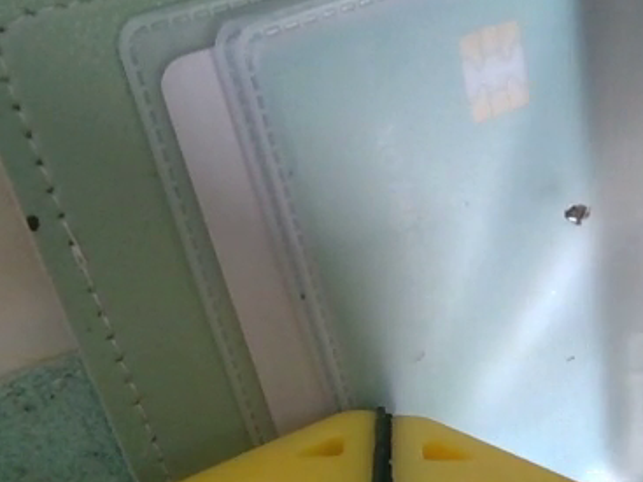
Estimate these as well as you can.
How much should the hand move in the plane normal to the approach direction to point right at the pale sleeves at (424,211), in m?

0.005m right / 0.034m up

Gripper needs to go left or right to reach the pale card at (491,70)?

right

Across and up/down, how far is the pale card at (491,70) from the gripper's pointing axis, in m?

0.013m right / 0.050m up

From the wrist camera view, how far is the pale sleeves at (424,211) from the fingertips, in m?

0.035m

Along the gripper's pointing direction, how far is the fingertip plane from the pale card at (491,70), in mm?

11mm

